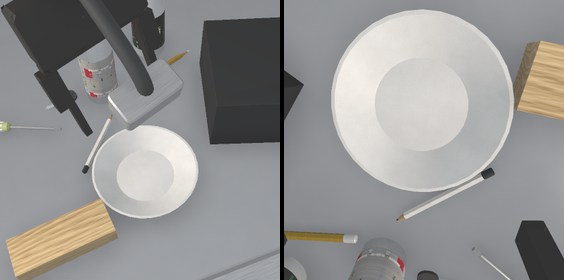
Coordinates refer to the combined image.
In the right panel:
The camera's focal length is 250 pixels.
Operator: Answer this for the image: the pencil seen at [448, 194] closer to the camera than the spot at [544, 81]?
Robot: No
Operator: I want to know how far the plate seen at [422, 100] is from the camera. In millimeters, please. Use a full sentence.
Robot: Measured from the camera, the plate seen at [422, 100] is 212 millimeters away.
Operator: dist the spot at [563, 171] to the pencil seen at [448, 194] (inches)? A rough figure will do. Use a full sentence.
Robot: As the crow flies, the spot at [563, 171] to the pencil seen at [448, 194] is 4 inches.
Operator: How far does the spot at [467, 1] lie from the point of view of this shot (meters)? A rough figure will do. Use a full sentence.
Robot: The spot at [467, 1] has a depth from the camera of 0.19 meters.
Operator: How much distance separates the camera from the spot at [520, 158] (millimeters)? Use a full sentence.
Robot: Relative to the camera, the spot at [520, 158] sits at a depth of 225 millimeters.
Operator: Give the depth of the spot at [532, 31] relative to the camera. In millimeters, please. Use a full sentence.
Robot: The camera is separated from the spot at [532, 31] by 193 millimeters.
